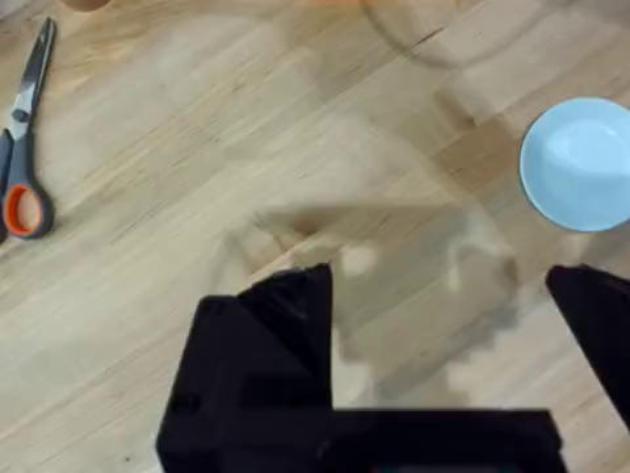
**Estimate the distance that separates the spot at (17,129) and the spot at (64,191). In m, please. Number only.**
0.067

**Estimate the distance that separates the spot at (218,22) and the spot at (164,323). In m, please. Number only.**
0.272

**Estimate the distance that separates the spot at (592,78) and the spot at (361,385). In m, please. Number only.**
0.335

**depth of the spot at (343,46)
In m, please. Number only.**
0.426

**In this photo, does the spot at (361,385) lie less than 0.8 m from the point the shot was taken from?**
yes

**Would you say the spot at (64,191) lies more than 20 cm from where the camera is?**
yes

